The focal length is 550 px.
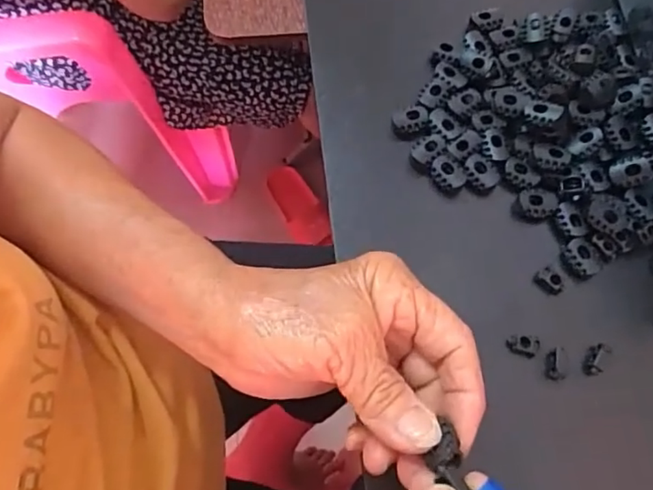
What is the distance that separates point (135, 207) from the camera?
0.278 m

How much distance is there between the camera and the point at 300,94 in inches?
29.94

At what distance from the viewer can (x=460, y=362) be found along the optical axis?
0.224m

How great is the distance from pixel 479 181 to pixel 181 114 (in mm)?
632

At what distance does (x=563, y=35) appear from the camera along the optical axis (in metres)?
0.336

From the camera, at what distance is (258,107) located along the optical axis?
0.788 meters

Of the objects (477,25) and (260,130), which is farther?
(260,130)

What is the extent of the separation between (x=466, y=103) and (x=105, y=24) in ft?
1.710

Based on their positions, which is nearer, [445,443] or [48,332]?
[445,443]

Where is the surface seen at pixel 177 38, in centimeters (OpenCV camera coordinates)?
(-20.4, -28.5, 75.7)

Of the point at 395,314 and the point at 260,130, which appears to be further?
the point at 260,130

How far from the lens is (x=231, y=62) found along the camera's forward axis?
75.4 cm

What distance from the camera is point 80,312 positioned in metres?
0.307

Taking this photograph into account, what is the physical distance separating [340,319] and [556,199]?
160 mm

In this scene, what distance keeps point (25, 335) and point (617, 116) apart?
325 millimetres

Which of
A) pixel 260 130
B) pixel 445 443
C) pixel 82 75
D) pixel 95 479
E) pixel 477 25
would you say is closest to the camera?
pixel 445 443

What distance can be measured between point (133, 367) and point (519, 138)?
25.6cm

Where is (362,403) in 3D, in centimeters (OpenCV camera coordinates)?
(1.5, 6.3, 22.2)

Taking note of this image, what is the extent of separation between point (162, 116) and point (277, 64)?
0.197 metres

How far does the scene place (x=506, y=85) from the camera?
1.076ft

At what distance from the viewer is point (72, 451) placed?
0.264m

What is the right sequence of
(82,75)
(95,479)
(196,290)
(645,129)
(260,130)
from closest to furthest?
(196,290) → (95,479) → (645,129) → (82,75) → (260,130)

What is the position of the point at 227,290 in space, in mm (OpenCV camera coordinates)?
(-40, 18, 232)
